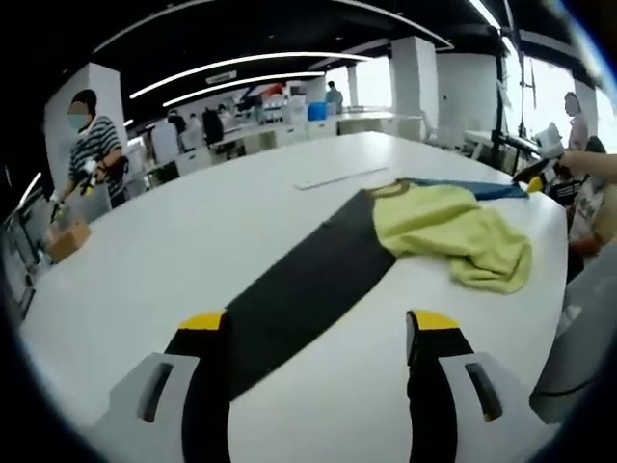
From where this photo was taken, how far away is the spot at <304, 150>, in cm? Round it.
It's about 85 centimetres away.
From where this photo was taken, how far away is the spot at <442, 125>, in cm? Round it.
It's about 348 centimetres away.
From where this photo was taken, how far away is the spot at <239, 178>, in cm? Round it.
It's about 64 centimetres away.
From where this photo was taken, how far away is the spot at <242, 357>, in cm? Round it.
It's about 17 centimetres away.
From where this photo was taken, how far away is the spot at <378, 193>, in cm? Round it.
It's about 43 centimetres away.
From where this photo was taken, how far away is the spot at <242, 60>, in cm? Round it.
It's about 318 centimetres away.
